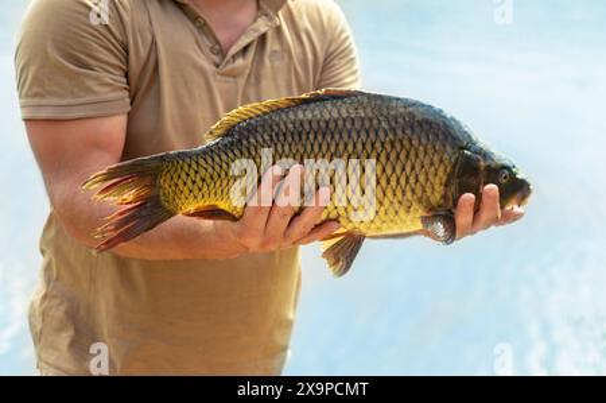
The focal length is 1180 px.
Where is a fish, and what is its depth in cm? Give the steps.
Pixel: (345, 158)
Edges: (82, 186), (511, 162)
Apparent span = sqrt((511 - 82)^2 + (186 - 162)^2) = 430 px
Actual span: about 56.0 cm
Distance from the camera = focal length * actual span / apparent span = 1180 * 56.0 / 430 = 153.7 cm
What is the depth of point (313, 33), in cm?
179.1
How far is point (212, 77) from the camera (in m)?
1.677
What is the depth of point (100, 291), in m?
1.742
